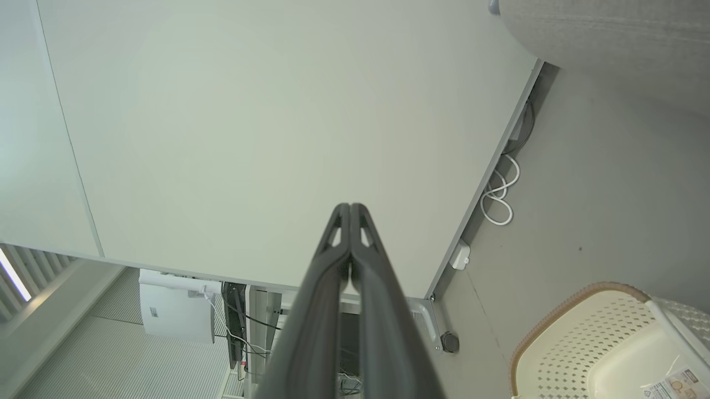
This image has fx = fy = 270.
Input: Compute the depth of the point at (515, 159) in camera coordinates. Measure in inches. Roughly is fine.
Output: 30 in.
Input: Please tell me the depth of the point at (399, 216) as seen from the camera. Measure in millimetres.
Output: 843 mm.
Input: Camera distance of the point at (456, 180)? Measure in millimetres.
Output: 781 mm.
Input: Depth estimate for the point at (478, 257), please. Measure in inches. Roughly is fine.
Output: 34 in.
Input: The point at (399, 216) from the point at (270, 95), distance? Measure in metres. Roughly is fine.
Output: 0.50 m.
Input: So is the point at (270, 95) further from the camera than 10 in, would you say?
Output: Yes.
